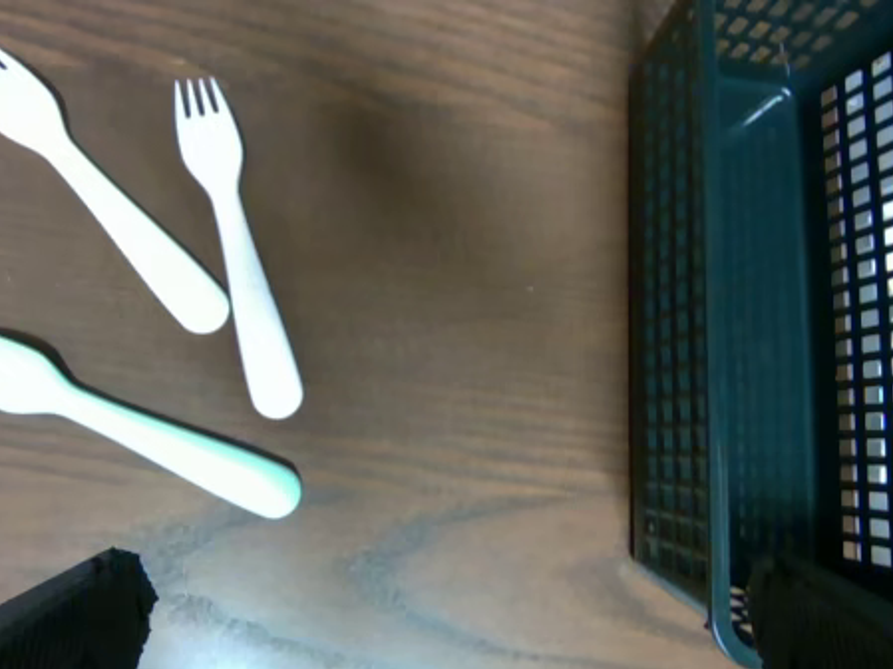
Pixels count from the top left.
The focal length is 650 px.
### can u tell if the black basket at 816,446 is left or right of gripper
Right.

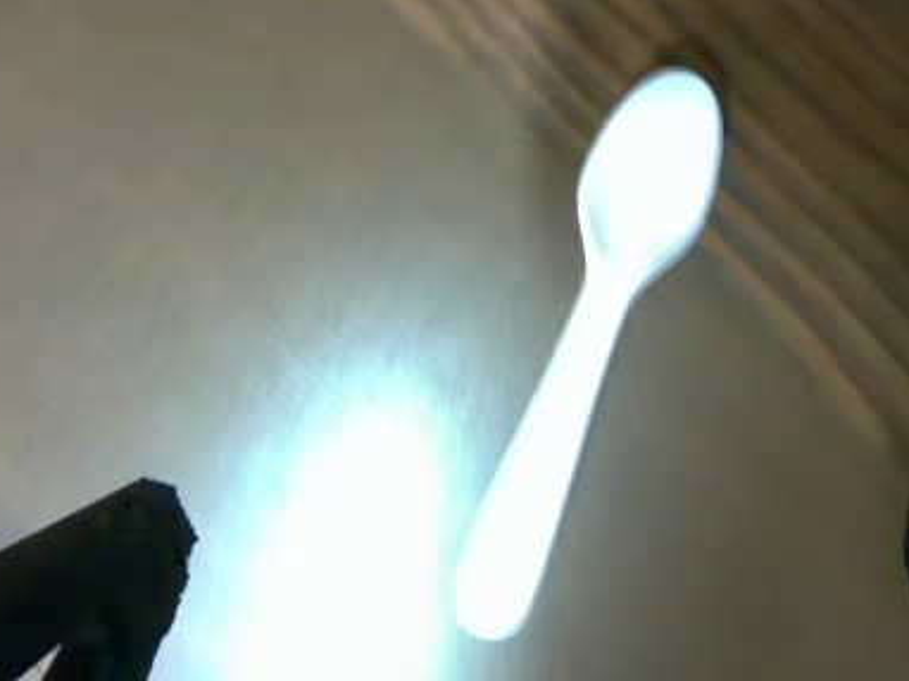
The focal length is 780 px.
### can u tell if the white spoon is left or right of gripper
Right.

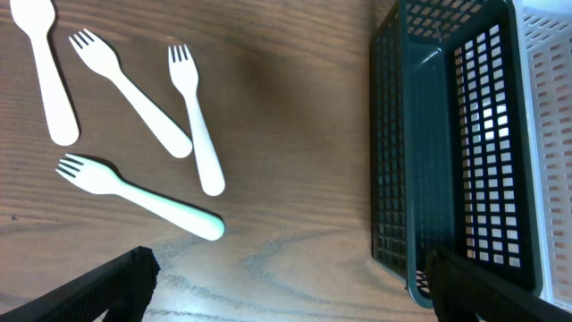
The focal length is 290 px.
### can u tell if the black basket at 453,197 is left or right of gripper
Right.

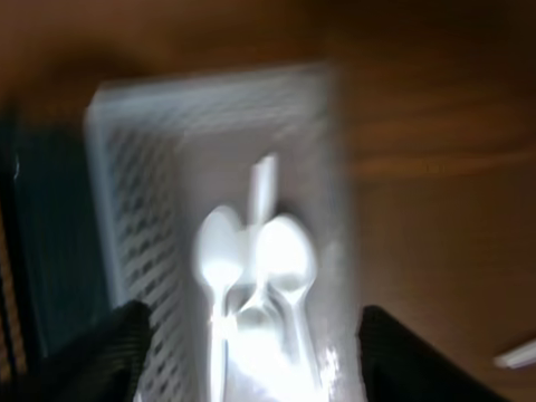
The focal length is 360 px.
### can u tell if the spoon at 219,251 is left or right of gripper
Left.

